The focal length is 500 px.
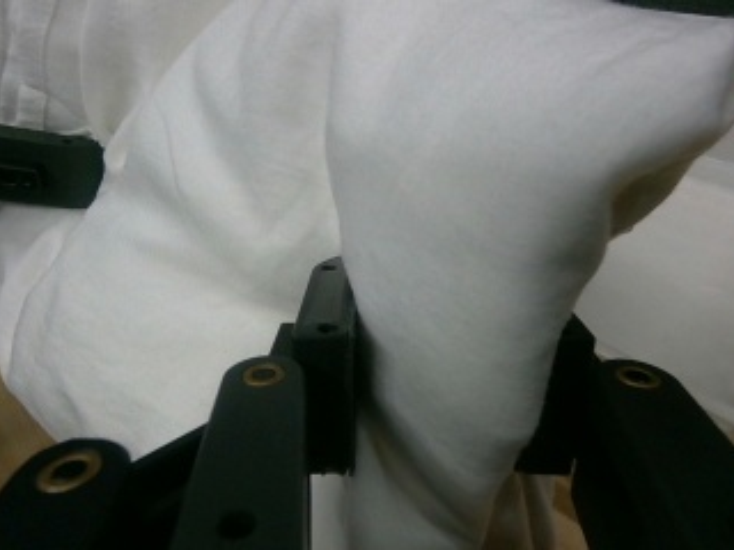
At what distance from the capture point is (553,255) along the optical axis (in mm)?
60

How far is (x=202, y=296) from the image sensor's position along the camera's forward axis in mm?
116

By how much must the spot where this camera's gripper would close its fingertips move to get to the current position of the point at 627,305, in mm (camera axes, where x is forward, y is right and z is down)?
(149, 128, 10)

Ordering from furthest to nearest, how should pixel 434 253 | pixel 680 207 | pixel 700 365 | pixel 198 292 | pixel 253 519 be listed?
pixel 680 207 → pixel 700 365 → pixel 198 292 → pixel 434 253 → pixel 253 519

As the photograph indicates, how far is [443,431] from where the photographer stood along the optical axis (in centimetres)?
7.5

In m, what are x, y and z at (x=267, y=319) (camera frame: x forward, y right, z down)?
(0.107, -0.021, 0.010)

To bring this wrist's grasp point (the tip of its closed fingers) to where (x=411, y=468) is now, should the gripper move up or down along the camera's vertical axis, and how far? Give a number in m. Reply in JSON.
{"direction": "down", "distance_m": 0.025}

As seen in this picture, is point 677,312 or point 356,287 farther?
point 677,312

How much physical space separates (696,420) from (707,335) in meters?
0.221

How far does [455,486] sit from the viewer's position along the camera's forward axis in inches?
3.04

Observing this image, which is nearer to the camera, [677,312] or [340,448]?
[340,448]

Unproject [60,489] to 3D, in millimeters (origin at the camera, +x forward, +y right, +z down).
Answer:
(53, -33, 23)

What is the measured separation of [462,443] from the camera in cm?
7.4

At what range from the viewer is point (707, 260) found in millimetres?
265

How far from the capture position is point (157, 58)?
0.156 m

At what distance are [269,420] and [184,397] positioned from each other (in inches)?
2.03

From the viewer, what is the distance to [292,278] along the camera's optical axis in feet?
0.345

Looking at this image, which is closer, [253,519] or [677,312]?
[253,519]

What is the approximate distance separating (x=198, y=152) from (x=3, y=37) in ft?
0.304

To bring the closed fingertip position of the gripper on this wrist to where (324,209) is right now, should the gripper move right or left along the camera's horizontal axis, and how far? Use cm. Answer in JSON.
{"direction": "left", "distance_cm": 1.8}

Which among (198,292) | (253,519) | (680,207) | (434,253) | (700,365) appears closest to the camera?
(253,519)

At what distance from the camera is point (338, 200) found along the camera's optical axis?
0.084 metres

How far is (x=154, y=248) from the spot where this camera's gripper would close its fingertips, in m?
0.066

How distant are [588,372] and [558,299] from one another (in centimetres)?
1.8

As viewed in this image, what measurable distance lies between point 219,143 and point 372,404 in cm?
7.2

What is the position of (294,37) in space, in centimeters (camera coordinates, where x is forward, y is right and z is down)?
(10.0, -1.4, -4.8)

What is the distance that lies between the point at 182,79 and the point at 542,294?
0.361ft
